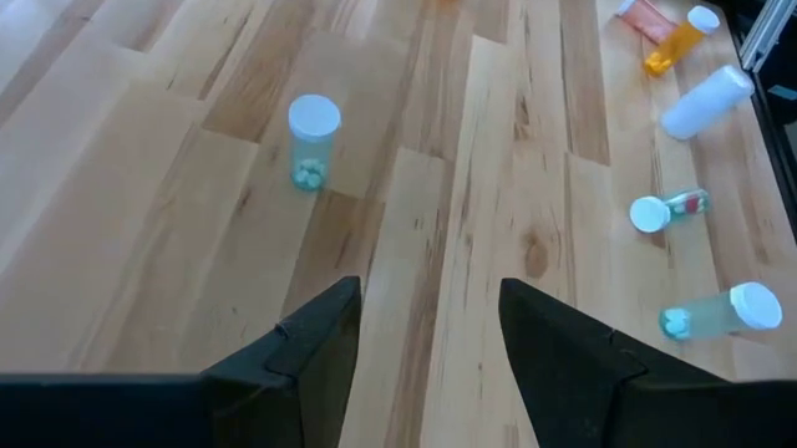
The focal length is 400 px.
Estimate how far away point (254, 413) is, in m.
0.042
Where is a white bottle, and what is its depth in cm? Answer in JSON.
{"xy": [726, 87], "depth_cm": 32.7}
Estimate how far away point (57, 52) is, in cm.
25.5
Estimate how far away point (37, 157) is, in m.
0.226
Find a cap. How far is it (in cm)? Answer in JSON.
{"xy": [754, 300], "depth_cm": 23.3}
